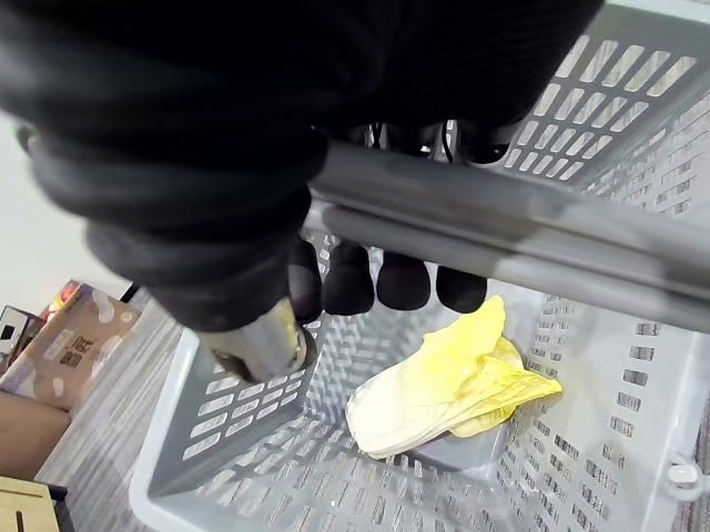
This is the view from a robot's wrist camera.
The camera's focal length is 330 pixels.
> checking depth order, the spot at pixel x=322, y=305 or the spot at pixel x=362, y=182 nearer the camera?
spot at pixel x=362, y=182
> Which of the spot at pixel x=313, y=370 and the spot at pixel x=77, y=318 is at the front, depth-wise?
spot at pixel x=313, y=370
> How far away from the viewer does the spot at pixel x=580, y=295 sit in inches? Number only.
3.9
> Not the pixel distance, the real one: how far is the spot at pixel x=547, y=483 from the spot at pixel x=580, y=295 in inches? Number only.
8.1
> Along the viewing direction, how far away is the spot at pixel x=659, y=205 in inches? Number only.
7.9
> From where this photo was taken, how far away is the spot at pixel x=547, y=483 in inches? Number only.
9.2
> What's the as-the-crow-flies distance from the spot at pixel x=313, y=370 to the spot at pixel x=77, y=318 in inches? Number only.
55.0
